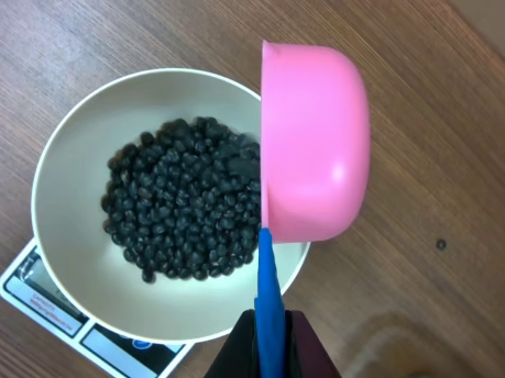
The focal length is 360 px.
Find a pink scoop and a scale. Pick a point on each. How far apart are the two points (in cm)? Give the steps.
Pink scoop: at (316, 136), depth ~ 11.7 cm
Scale: at (140, 363), depth ~ 29.0 cm
Offset in the image plane ~ 19.9 cm
Depth offset = 29.0 - 11.7 = 17.3 cm
Distance = sqrt(offset in the image plane**2 + depth offset**2) = sqrt(19.9**2 + 17.3**2) = 26.4 cm
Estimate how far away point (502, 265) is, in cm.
37.3
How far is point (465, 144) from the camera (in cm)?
36.8
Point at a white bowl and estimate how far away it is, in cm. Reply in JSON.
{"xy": [176, 311], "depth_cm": 24.6}
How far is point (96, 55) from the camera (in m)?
0.31
